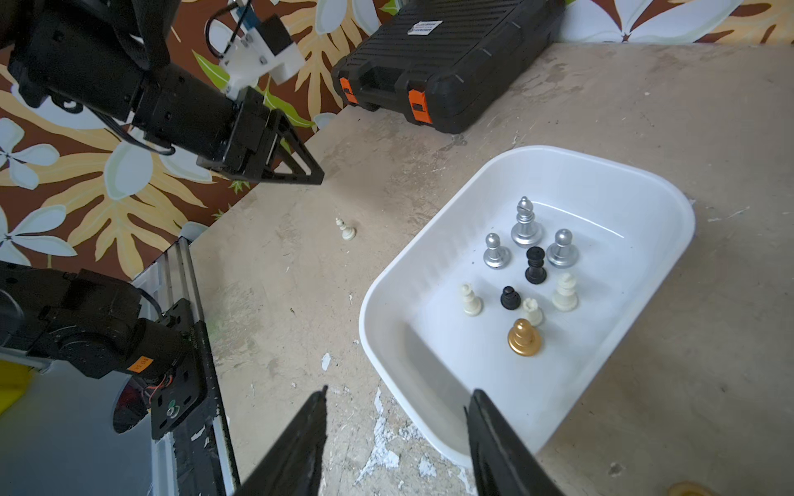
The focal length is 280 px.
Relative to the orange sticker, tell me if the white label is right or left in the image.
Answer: Right.
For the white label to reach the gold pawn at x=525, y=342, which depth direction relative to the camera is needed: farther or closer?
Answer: Closer.
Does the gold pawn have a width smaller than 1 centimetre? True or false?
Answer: False.
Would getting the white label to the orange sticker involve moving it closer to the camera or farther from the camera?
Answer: Closer.
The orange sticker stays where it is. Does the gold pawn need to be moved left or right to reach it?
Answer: Left.
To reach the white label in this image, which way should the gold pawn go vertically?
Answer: Up.
